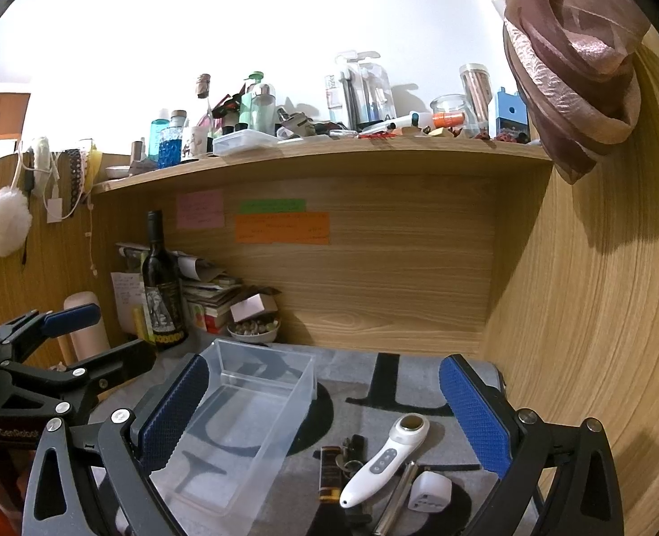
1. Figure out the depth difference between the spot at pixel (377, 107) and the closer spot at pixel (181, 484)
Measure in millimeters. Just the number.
224
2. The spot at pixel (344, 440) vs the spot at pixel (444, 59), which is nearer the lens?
spot at pixel (344, 440)
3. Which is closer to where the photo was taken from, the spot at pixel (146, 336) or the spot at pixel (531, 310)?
spot at pixel (531, 310)
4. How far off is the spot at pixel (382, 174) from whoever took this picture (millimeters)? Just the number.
474
